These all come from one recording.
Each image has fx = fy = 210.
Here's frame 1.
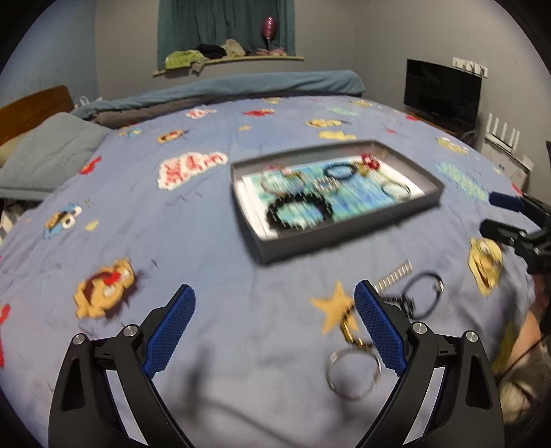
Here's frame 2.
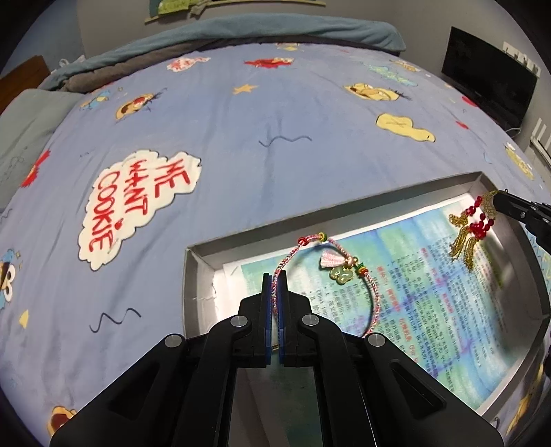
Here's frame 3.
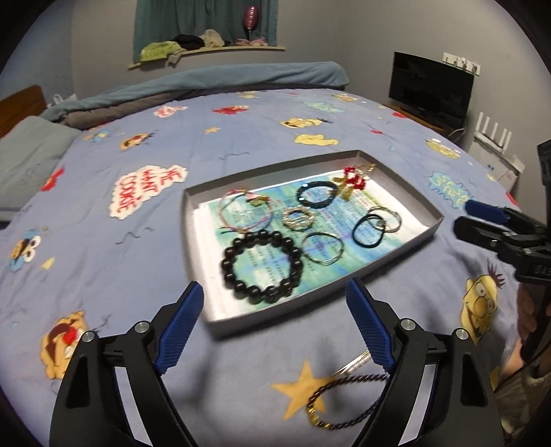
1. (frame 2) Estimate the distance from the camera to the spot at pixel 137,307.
12.3 centimetres
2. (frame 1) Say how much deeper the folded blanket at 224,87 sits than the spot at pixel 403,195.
66.5 centimetres
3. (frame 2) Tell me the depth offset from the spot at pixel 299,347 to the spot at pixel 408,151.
14.1 centimetres
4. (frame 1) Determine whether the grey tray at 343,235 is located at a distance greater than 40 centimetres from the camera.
nope
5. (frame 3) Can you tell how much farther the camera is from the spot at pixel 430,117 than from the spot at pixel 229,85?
17.2 centimetres
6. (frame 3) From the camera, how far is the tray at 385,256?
17.4 centimetres
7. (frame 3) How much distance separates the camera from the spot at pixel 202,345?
15.1 centimetres
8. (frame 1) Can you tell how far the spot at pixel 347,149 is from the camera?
37.2 centimetres
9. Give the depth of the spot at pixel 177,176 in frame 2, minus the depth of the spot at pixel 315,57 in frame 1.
-161.6 centimetres
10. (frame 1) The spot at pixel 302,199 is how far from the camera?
28.2 centimetres
